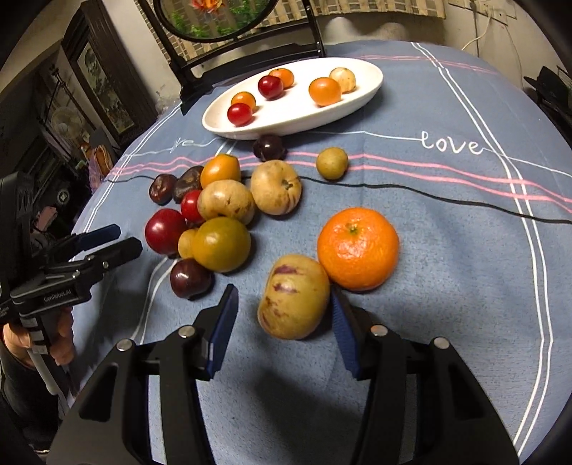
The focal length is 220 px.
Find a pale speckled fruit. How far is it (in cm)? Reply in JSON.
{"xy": [332, 160], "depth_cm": 16.3}
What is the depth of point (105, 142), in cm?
131.3
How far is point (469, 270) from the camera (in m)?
0.10
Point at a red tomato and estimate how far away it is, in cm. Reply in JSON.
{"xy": [189, 204], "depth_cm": 17.8}
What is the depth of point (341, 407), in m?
0.09
